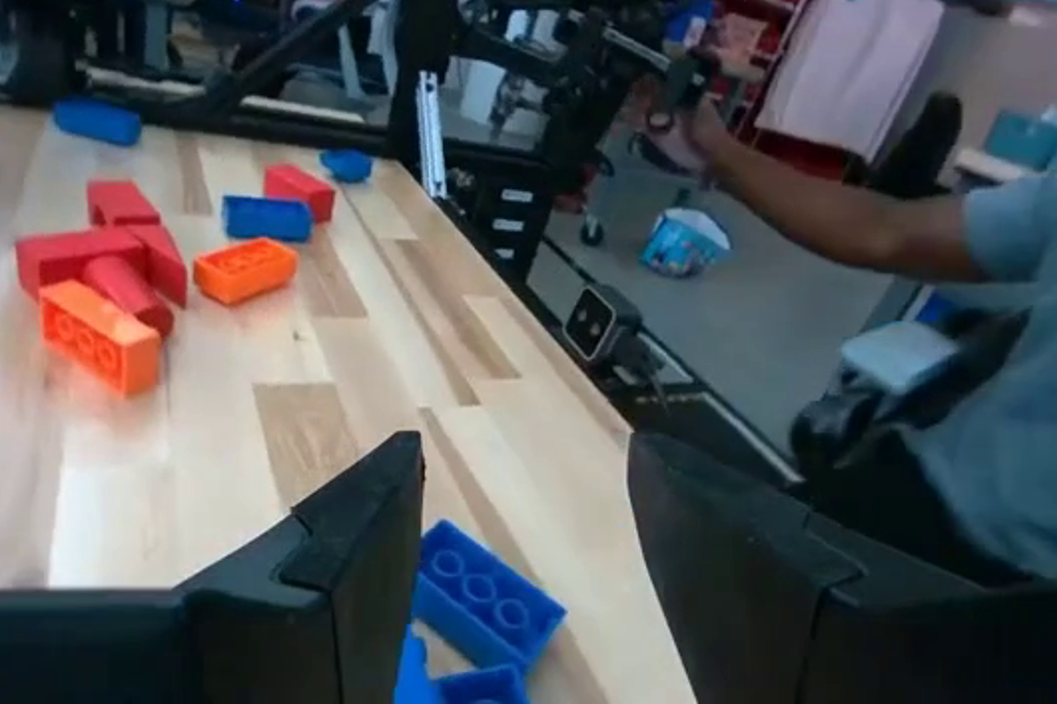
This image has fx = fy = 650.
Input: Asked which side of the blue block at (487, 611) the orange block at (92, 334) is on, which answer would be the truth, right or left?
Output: left
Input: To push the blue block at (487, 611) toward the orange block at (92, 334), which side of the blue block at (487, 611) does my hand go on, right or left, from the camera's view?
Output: right
